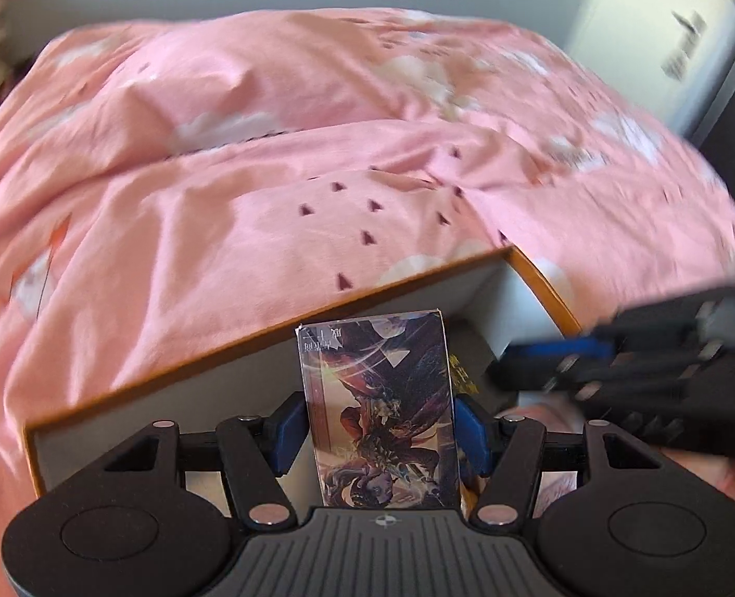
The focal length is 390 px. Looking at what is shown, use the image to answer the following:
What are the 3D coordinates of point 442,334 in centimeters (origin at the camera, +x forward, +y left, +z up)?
(13.8, -2.7, -1.3)

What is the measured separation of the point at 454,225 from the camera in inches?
13.38

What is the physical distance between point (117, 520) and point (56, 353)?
0.797 ft

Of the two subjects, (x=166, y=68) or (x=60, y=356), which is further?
(x=166, y=68)

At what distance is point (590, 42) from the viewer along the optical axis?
167.0cm

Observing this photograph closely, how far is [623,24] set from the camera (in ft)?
4.61

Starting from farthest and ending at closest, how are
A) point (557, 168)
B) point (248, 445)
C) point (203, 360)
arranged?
point (557, 168) → point (203, 360) → point (248, 445)

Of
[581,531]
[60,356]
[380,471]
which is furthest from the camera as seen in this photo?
[60,356]

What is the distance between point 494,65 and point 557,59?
371mm

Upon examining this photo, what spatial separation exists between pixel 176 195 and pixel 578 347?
1.133 ft

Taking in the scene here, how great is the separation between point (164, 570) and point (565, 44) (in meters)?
2.72

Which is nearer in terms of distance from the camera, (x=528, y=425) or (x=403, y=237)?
(x=528, y=425)

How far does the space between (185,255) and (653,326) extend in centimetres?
31.3

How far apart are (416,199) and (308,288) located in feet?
0.45

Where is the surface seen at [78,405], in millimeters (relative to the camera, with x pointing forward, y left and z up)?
(126, 123, -44)

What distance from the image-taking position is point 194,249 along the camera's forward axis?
0.959 feet

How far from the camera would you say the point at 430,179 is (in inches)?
16.23

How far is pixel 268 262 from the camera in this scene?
28.0cm

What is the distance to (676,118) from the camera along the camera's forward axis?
54.37 inches

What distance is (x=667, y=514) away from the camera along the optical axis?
0.04m

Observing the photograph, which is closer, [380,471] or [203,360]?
[380,471]

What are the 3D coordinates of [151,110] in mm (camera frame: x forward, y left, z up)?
(364, 254, 220)

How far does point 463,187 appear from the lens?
1.279ft
